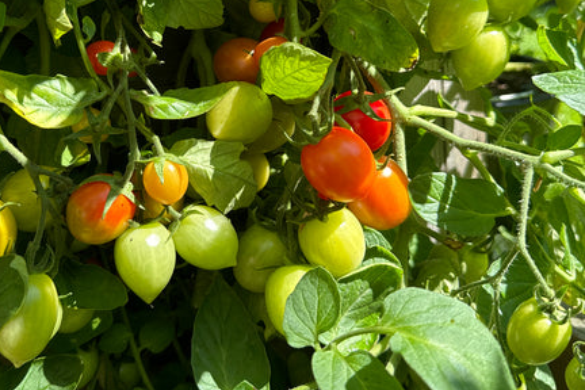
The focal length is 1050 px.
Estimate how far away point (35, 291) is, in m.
0.43
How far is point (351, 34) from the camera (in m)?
0.47
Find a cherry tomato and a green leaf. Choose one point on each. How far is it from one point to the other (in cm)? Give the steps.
Cherry tomato: pixel (31, 321), depth ≈ 43.1 cm
Green leaf: pixel (459, 367), depth ≈ 38.9 cm
Difference in the image plane ≈ 16.6 cm
Depth difference = 43.1 - 38.9 = 4.2 cm
Straight-line distance = √(difference in the image plane² + depth difference²) = √(16.6² + 4.2²) = 17.1 cm
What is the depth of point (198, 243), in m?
0.46
